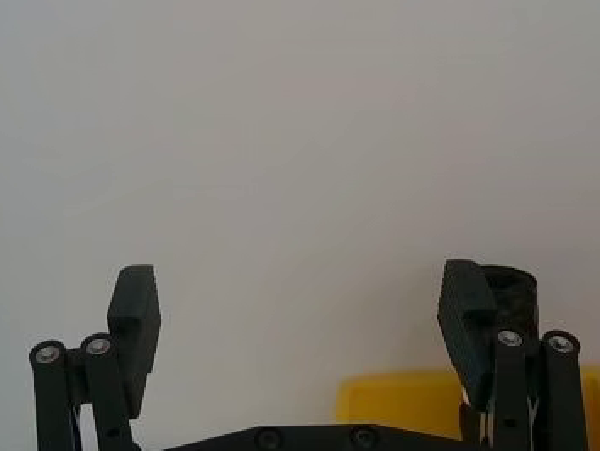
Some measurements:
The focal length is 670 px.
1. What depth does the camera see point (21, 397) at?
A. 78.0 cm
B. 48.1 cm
B
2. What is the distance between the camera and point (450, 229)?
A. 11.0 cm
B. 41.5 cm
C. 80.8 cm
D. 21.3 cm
B
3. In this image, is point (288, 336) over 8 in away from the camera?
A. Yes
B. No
A
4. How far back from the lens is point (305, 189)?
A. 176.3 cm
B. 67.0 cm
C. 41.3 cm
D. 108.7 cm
C
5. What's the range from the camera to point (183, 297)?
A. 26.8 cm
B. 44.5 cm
B
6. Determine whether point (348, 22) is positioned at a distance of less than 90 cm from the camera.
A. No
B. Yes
B
